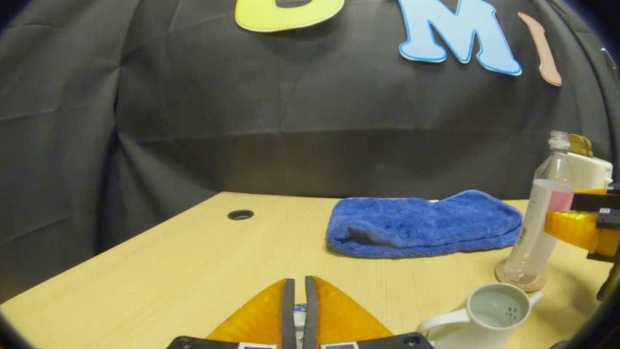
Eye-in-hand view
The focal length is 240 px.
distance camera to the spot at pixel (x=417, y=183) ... 56 centimetres
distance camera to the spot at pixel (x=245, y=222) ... 47 centimetres
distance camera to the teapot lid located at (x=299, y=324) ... 9 centimetres
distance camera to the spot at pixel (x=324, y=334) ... 8 centimetres
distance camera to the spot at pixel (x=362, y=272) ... 29 centimetres
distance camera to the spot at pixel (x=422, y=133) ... 52 centimetres
